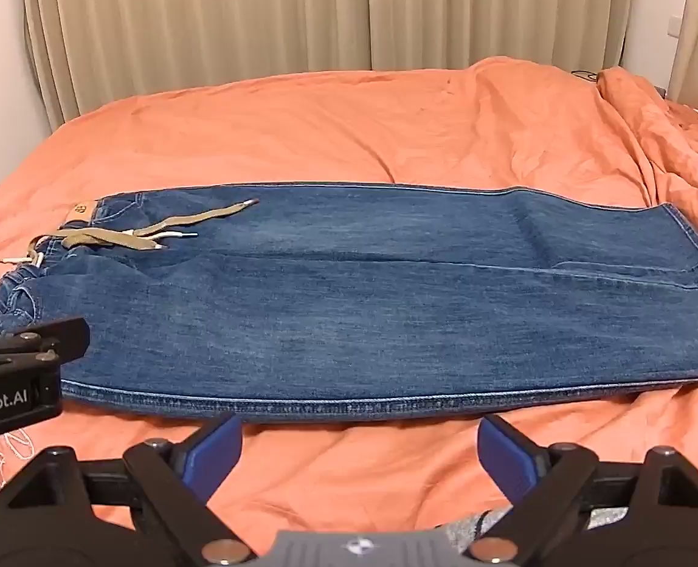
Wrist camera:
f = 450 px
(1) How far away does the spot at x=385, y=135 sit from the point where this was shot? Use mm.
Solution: About 790 millimeters
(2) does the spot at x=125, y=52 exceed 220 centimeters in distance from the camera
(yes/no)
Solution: No
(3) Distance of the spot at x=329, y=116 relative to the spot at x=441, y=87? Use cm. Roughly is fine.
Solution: About 30 centimeters
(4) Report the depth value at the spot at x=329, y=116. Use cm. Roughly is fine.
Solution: About 85 centimeters
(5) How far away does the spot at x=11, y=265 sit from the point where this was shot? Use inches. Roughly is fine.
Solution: About 21 inches
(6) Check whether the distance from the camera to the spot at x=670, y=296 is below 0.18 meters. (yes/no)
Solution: No
